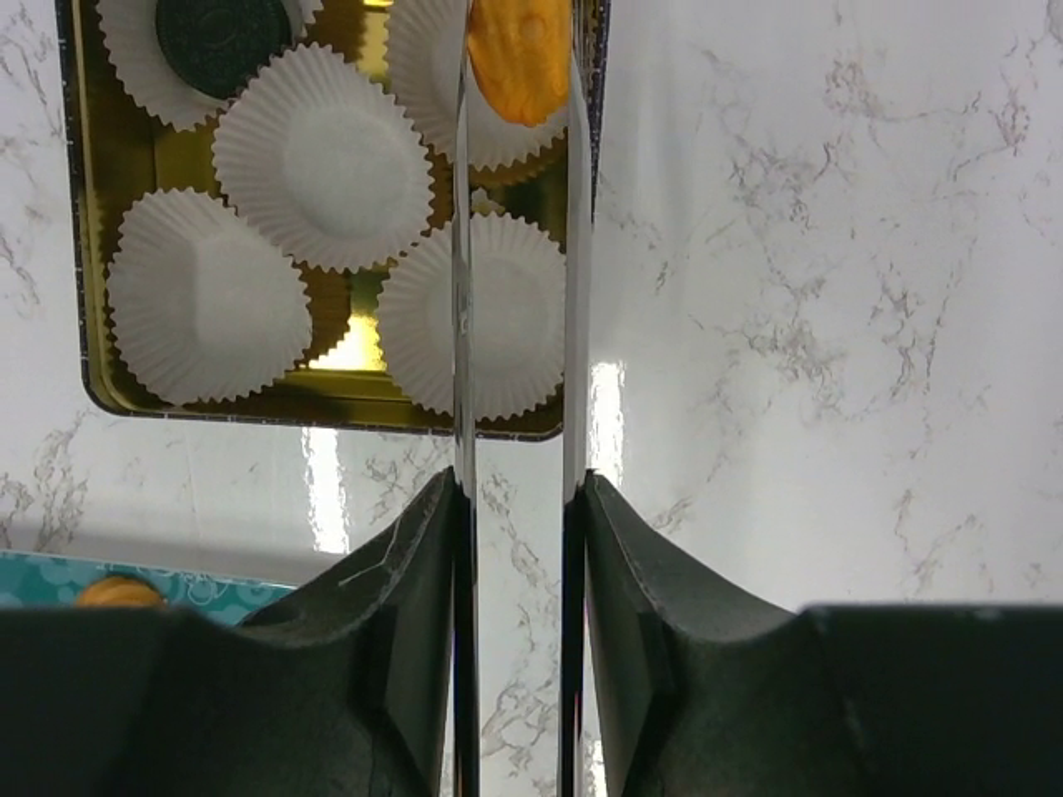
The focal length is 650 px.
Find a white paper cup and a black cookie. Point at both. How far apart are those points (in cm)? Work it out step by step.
White paper cup: pixel (499, 317), depth ≈ 23.4 cm
Black cookie: pixel (223, 35), depth ≈ 22.7 cm
Difference across the image ≈ 13.9 cm
Depth difference = 23.4 − 22.7 = 0.7 cm
Total distance = √(difference across the image² + depth difference²) = √(13.9² + 0.7²) = 13.9 cm
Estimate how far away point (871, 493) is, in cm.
28.2
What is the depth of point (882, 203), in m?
0.258
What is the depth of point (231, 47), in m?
0.228
